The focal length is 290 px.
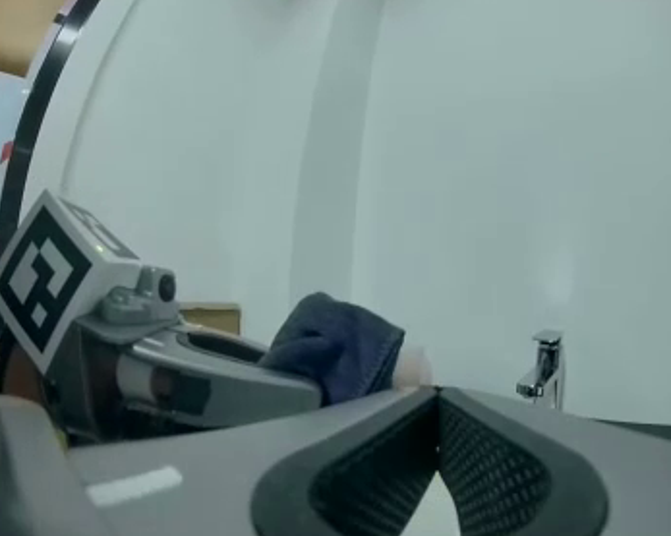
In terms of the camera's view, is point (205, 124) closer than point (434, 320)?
No

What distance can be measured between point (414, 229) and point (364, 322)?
1.797 feet

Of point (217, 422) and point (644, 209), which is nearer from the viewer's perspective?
point (217, 422)

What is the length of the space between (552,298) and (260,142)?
90.8 centimetres

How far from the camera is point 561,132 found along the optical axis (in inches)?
16.97

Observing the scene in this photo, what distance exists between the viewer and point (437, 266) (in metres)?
0.634

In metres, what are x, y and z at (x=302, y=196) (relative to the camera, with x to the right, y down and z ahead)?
(-0.084, -0.173, 0.727)

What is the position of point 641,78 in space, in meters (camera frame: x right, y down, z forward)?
(0.569, -0.387, 0.295)

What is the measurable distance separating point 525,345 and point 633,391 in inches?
8.91

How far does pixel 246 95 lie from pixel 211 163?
273mm

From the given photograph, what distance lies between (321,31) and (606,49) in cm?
78.5

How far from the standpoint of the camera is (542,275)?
1.510 ft

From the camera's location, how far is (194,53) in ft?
2.737

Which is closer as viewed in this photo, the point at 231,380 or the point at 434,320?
the point at 231,380

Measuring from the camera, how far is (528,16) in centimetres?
47.4

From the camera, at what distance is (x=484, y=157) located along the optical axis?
56.1cm

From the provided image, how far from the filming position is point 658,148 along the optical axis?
286 millimetres

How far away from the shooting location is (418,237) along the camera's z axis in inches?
26.70

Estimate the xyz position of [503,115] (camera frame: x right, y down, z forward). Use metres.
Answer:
(0.358, -0.351, 0.528)

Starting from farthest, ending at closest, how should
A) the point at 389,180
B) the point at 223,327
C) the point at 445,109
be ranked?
1. the point at 223,327
2. the point at 389,180
3. the point at 445,109

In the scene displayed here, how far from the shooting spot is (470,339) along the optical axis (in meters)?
0.566

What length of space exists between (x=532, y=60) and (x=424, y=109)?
30.6 centimetres

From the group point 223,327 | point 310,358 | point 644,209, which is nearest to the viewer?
point 310,358
